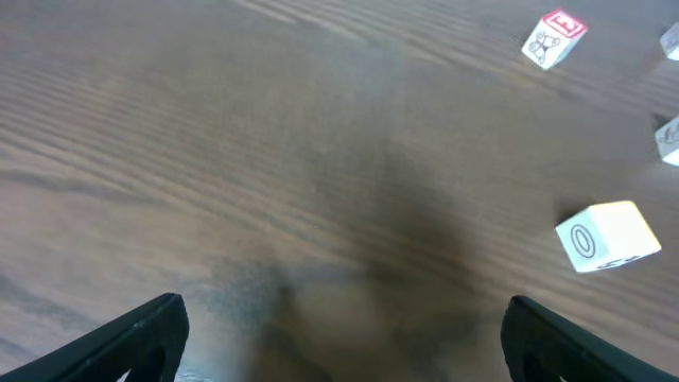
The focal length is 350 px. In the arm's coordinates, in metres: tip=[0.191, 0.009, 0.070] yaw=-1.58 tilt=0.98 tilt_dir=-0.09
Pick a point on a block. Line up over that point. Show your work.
Block: at (607, 237)
Where the gripper would land: (317, 346)
Error right in the image ~ 0.150 m
Error up in the image ~ 0.052 m
Image right, in the arm's axes = (cos(yaw), sin(yaw)) = (cos(-1.58), sin(-1.58)) = (-0.009, -1.000)
Image up, in the arm's axes = (-sin(yaw), cos(yaw)) = (1.000, -0.009)
Move = error right * image right + error up * image up = 0.150 * (-0.009, -1.000) + 0.052 * (1.000, -0.009) = (0.051, -0.150) m
Goal = tip + move = (0.191, 0.009) + (0.051, -0.150) = (0.242, -0.141) m
Distance to move = sqrt(0.051**2 + (-0.150)**2) = 0.158 m
Lined up already (within 0.02 m)? 0.158 >= 0.02, so no
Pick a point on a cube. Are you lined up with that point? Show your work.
Cube: at (559, 31)
Where the gripper would land: (317, 346)
Error right in the image ~ 0.178 m
Error up in the image ~ 0.228 m
Image right, in the arm's axes = (cos(yaw), sin(yaw)) = (cos(-1.58), sin(-1.58)) = (-0.009, -1.000)
Image up, in the arm's axes = (-sin(yaw), cos(yaw)) = (1.000, -0.009)
Move = error right * image right + error up * image up = 0.178 * (-0.009, -1.000) + 0.228 * (1.000, -0.009) = (0.226, -0.180) m
Goal = tip + move = (0.191, 0.009) + (0.226, -0.180) = (0.417, -0.171) m
Distance to move = sqrt(0.226**2 + (-0.180)**2) = 0.289 m
Lined up (within 0.02 m)? 0.289 >= 0.02, so no
